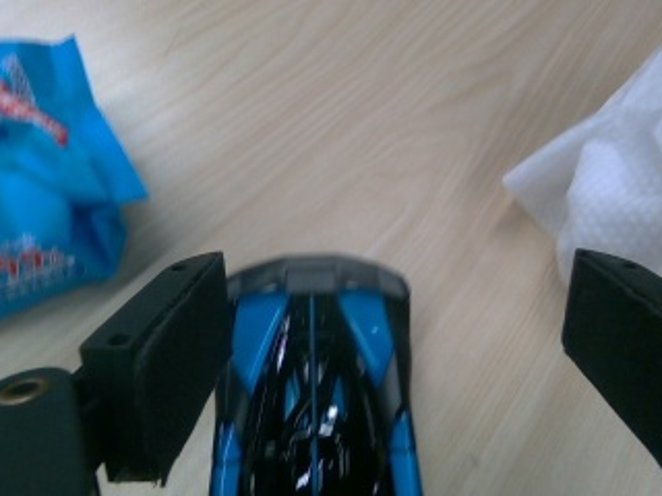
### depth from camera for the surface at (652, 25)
Approximately 29.9 centimetres.

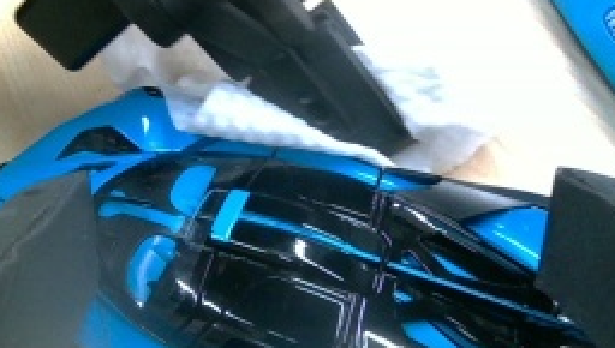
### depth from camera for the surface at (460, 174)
Approximately 15.1 centimetres.

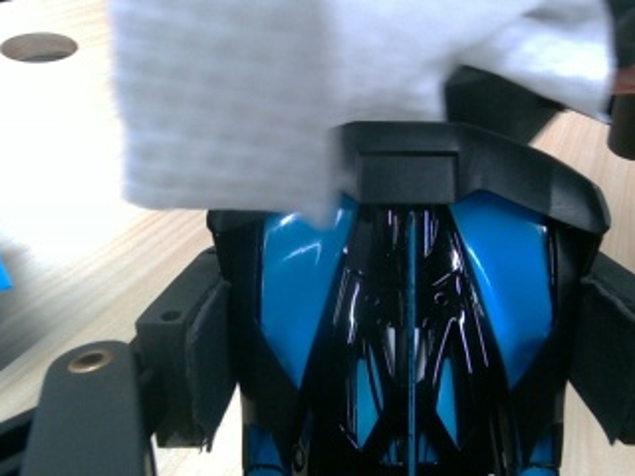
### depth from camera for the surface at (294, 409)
Approximately 7.8 centimetres.

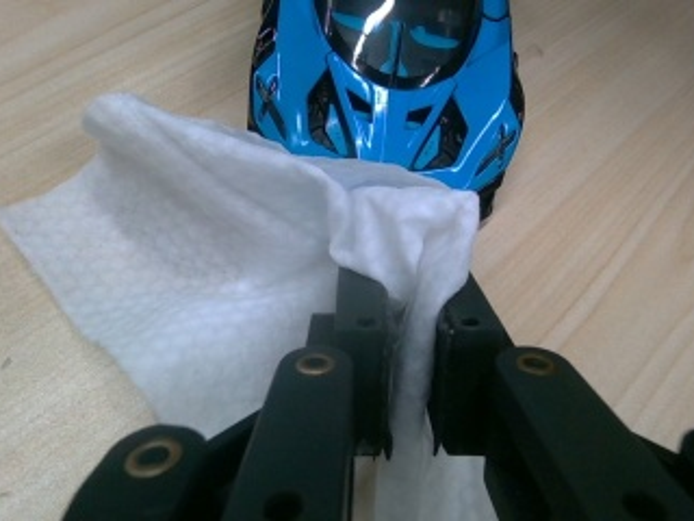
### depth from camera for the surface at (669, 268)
Approximately 13.7 centimetres.

